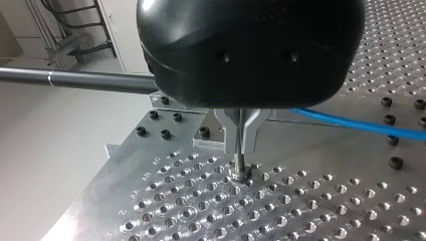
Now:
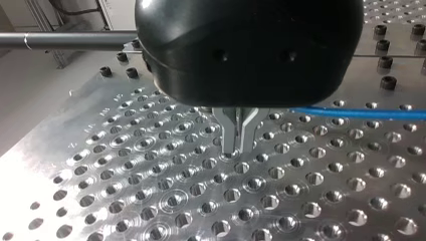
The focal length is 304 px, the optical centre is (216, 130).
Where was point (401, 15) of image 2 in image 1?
[404, 85]
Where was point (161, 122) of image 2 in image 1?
[199, 191]
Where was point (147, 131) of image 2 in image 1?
[187, 200]
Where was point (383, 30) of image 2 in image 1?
[389, 103]
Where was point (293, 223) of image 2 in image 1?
out of view
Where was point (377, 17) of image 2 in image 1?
[383, 85]
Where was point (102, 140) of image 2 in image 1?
[149, 208]
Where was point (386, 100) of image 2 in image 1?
[395, 181]
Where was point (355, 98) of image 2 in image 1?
[368, 177]
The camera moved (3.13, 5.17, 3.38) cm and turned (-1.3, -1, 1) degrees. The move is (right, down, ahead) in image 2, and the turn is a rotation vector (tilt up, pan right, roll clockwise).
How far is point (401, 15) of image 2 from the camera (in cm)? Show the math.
Same point in image 1: (404, 85)
Lens distortion: small
With the camera's turn undone = (404, 85) rotated by (1.3, 1, -1) degrees = (411, 74)
Shift in y = 74 − 15 = 59 px
Pixels from centre = 74 − 130 = -56 px
Depth = (focal length × move down − pixels from centre × move ahead) ÷ shift = (304 × 5.17 − (-56) × 3.38) ÷ 59 = (1571.68 − (-189.28)) ÷ 59 = 1760.96 ÷ 59 = 29.8 cm
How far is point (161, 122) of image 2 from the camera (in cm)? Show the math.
Same point in image 1: (199, 191)
Lens distortion: small
With the camera's turn undone = (199, 191) rotated by (1.3, 1, -1) degrees = (205, 184)
Shift in y = 184 − 122 = 62 px
Pixels from centre = 184 − 130 = 54 px
Depth = (focal length × move down − pixels from centre × move ahead) ÷ shift = (304 × 5.17 − 54 × 3.38) ÷ 62 = (1571.68 − 182.52) ÷ 62 = 1389.16 ÷ 62 = 22.4 cm
